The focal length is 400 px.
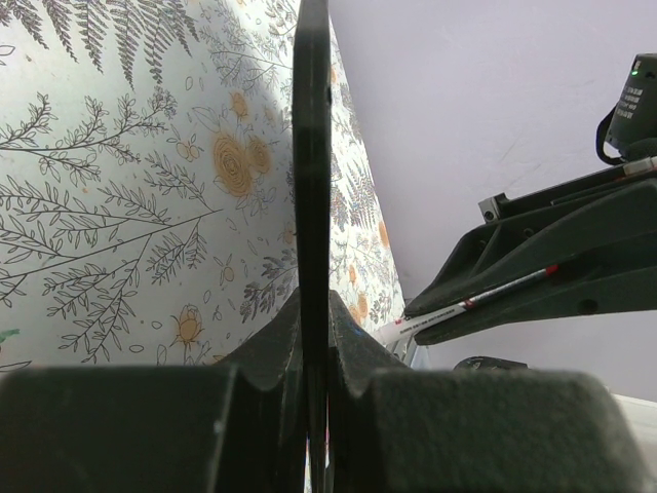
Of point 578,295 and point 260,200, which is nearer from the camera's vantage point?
point 578,295

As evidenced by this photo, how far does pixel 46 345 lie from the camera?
0.142m

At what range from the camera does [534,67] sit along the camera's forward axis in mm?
550

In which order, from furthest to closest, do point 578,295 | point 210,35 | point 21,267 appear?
point 210,35 > point 578,295 > point 21,267

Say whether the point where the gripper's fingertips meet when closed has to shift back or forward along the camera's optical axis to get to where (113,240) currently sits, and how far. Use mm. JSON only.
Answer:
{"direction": "forward", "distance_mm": 26}

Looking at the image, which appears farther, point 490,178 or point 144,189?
point 490,178

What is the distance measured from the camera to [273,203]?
1.034 feet

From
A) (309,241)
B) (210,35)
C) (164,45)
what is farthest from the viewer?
(210,35)

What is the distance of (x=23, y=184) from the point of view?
0.478 ft

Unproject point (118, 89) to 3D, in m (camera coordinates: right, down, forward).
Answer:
(-0.099, -0.079, 0.196)

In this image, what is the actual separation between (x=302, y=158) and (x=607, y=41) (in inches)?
25.29

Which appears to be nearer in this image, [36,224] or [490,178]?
[36,224]

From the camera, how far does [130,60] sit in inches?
8.15

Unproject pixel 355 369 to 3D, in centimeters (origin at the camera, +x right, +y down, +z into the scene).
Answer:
(0.7, 2.3, 7.8)

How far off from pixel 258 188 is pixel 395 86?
0.415 metres

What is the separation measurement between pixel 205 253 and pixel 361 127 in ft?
1.578

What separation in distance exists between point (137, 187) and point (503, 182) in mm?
546

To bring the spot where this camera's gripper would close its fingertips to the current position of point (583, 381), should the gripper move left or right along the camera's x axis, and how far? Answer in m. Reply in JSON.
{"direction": "right", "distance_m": 0.023}

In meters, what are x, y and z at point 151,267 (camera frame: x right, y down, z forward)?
(-0.081, 0.008, 0.192)

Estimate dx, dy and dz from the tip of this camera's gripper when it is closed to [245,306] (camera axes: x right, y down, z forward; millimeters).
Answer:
(-46, 18, 105)

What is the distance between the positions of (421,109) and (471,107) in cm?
7.3

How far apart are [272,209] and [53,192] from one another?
0.558ft

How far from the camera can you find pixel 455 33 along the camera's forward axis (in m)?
0.575

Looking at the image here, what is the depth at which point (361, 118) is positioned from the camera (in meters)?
0.645

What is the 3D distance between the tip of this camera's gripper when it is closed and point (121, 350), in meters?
0.088

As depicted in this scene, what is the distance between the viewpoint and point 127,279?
0.586 ft

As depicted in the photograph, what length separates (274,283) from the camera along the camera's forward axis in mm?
293
